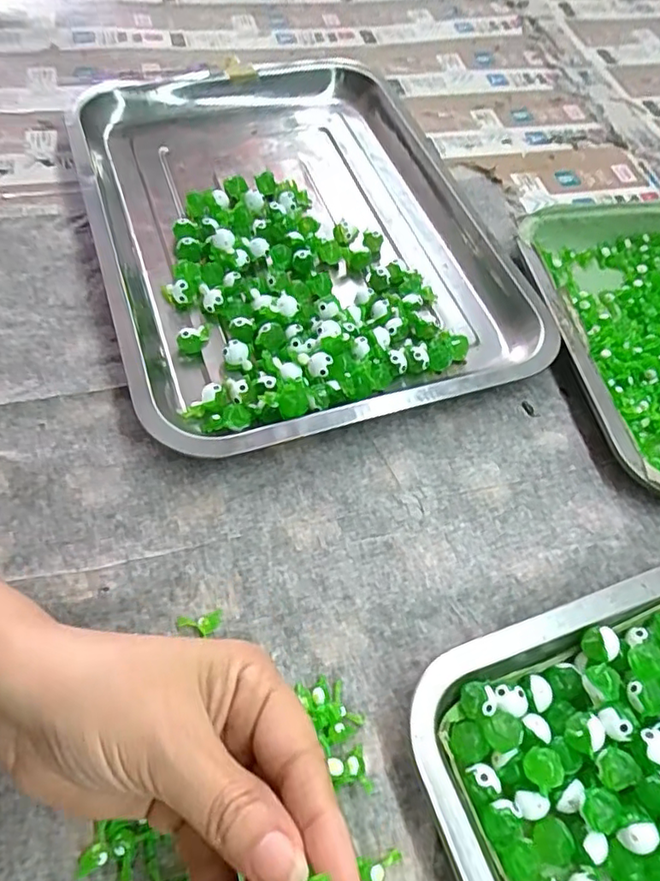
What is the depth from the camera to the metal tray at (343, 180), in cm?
41.8
